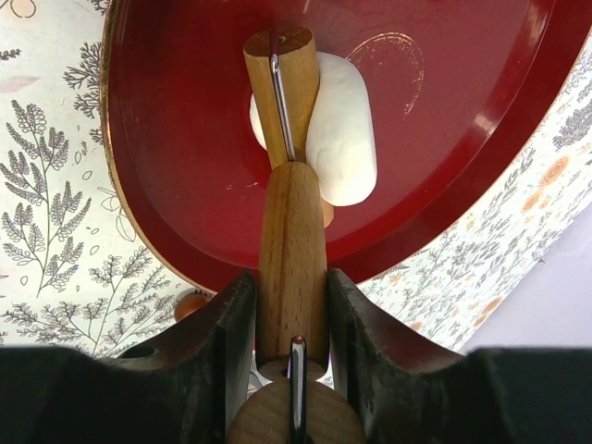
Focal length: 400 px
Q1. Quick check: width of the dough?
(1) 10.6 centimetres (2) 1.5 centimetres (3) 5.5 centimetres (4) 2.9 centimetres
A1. (4) 2.9 centimetres

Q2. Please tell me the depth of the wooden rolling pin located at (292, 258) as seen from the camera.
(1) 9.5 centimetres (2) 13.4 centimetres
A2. (2) 13.4 centimetres

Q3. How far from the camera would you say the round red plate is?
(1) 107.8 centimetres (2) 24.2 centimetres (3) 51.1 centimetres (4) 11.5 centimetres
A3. (2) 24.2 centimetres

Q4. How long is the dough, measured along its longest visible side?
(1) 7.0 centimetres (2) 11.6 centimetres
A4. (1) 7.0 centimetres

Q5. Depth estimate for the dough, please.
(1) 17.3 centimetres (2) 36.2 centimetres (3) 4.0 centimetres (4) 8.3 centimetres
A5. (1) 17.3 centimetres

